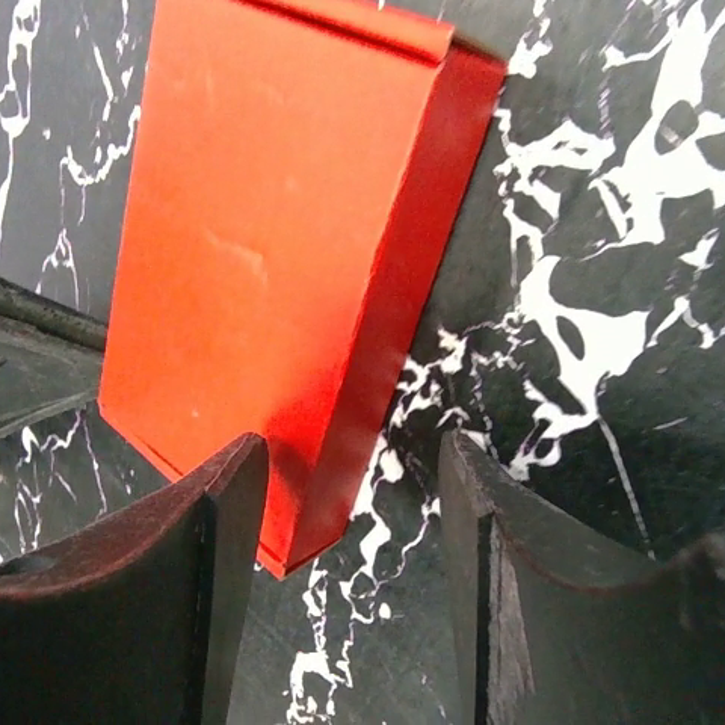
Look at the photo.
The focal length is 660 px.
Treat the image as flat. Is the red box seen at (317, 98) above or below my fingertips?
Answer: above
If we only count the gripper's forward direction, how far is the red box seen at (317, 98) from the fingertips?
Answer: 0.040 meters
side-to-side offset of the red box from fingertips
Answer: 0.004 meters to the left
